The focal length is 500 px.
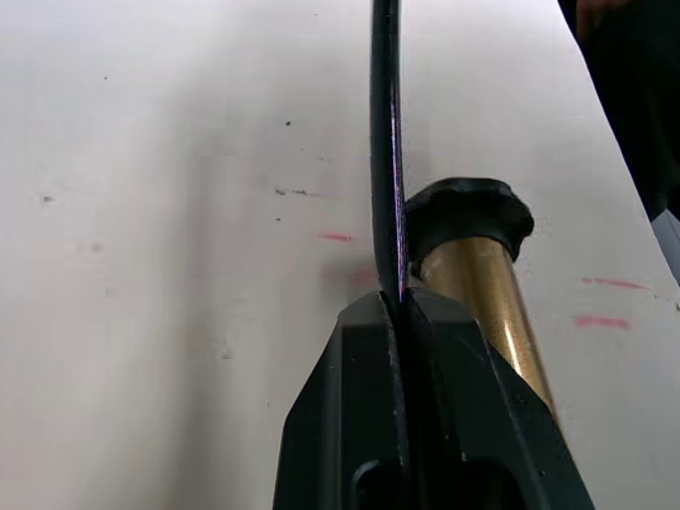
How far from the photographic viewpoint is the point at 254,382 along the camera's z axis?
5.63 inches

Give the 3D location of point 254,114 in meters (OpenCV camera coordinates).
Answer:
(-0.038, -0.062, 0.223)

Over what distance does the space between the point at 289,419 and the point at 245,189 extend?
0.138m

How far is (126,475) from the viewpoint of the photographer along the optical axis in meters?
0.125

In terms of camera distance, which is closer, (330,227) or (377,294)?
(377,294)

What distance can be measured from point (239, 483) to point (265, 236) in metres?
0.083

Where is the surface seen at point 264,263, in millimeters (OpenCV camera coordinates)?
(-26, 3, 171)

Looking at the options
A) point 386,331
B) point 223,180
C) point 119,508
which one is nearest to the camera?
point 386,331

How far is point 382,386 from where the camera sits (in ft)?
0.210

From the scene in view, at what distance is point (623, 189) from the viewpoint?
221 millimetres

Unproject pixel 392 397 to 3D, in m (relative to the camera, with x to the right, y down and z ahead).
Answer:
(0.007, 0.018, 0.062)

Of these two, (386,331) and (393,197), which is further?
(393,197)

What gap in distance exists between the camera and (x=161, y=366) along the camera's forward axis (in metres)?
0.144

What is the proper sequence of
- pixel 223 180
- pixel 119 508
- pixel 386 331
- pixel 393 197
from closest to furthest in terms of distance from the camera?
1. pixel 386 331
2. pixel 393 197
3. pixel 119 508
4. pixel 223 180

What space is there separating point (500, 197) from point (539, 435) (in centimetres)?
10.4

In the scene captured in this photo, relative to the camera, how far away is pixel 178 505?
0.398 ft

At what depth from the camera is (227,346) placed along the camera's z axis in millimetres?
149

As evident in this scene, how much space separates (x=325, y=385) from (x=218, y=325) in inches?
3.64

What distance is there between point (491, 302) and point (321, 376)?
0.272 feet

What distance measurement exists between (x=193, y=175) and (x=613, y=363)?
0.164 meters

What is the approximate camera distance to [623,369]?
158mm

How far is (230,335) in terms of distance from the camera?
5.98 inches

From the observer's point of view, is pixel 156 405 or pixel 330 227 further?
pixel 330 227
